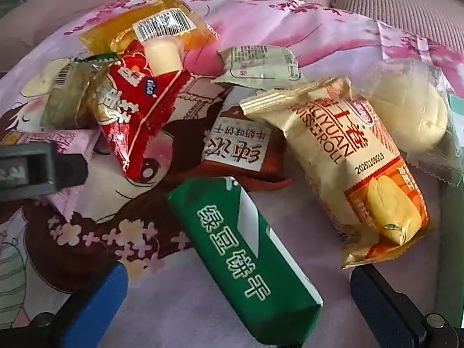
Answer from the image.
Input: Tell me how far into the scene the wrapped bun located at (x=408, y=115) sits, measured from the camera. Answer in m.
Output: 0.122 m
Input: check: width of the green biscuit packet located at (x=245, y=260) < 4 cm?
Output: yes
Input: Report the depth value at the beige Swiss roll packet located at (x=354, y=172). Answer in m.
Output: 0.099 m
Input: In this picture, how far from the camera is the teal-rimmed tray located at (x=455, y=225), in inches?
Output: 4.0 in
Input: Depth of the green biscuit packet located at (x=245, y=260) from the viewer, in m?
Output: 0.087 m
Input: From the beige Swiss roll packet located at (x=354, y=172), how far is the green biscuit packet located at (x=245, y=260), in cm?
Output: 5.4 cm
